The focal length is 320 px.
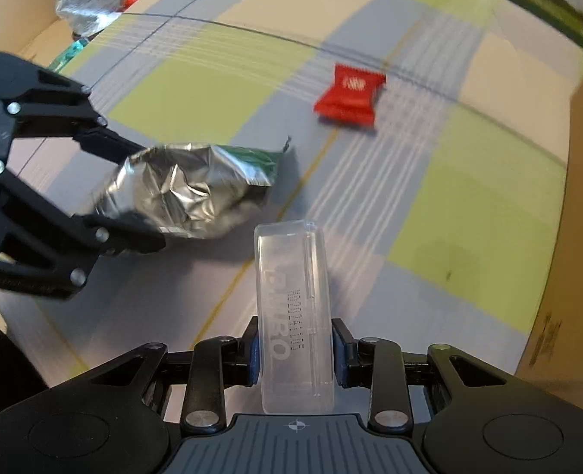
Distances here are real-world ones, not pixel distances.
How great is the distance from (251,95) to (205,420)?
258 millimetres

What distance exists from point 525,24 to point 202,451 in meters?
0.559

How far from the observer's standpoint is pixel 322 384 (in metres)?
0.101

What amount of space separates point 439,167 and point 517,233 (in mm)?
78

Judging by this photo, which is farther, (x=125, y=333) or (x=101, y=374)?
(x=125, y=333)

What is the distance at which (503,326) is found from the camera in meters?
0.175

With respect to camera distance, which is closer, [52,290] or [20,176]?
[52,290]

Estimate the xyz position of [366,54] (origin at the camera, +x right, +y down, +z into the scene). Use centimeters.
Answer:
(7.2, -17.7, 27.2)

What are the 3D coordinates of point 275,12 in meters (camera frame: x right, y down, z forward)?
(-0.019, -0.261, 0.311)

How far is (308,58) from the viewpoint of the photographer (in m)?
0.274

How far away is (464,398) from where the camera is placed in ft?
0.193

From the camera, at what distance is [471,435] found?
0.154ft

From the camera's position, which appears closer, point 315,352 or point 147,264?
point 315,352

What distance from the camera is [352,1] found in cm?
31.3

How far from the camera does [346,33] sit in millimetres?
287

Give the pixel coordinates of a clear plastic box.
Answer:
[292,295]

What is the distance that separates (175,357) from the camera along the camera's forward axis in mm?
85

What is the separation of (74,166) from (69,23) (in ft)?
3.197

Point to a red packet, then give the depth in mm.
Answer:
(350, 96), 230 mm
